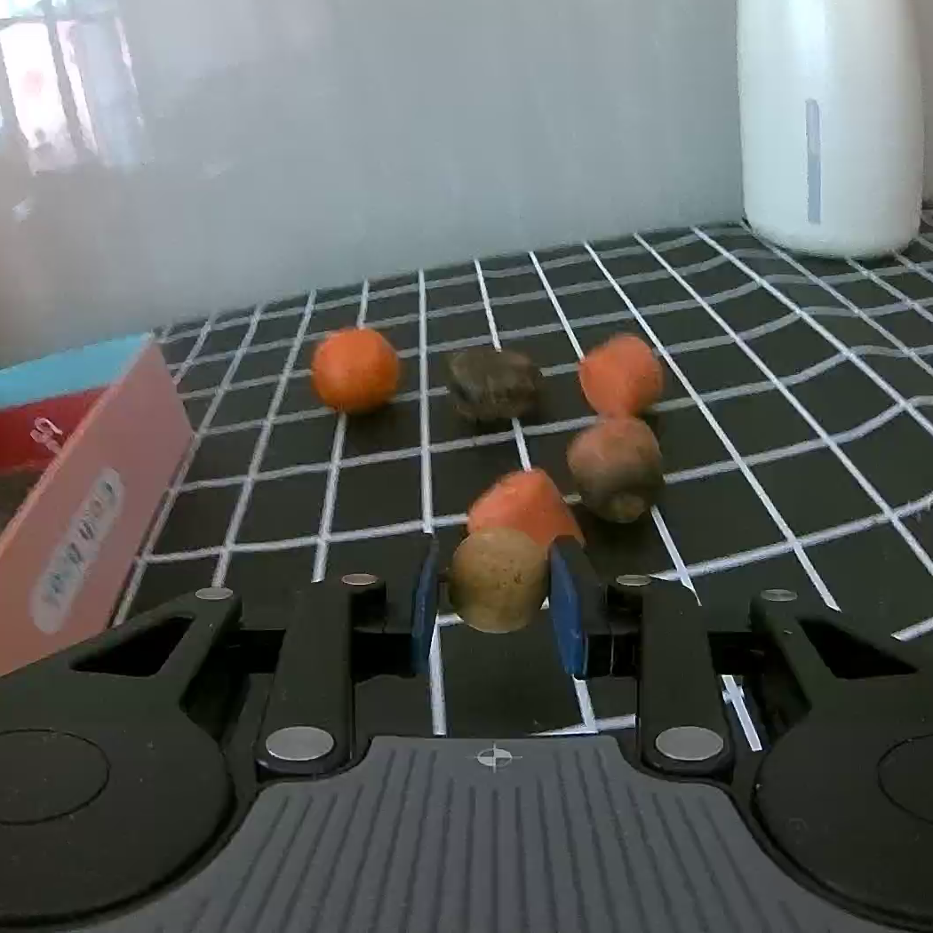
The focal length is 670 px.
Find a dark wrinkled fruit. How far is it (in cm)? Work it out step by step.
Pixel: (496, 383)
Endpoints: (447, 389), (542, 379)
Span in the image = √((542 − 447)² + (389 − 379)²) = 96 px
True span ≈ 3.9 cm
Distance = focal length × true span / span in the image = 670 × 3.9 / 96 = 27.2 cm
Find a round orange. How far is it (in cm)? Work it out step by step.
Pixel: (354, 369)
Endpoints: (311, 371), (401, 371)
Span in the image = 401 − 311 = 90 px
True span ≈ 4.1 cm
Distance = focal length × true span / span in the image = 670 × 4.1 / 90 = 30.5 cm
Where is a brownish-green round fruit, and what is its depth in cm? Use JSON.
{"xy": [498, 577], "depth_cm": 12.6}
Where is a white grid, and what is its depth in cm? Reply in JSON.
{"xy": [897, 418], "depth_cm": 23.2}
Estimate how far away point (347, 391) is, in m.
0.288
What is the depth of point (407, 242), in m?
0.479
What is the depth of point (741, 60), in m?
0.370
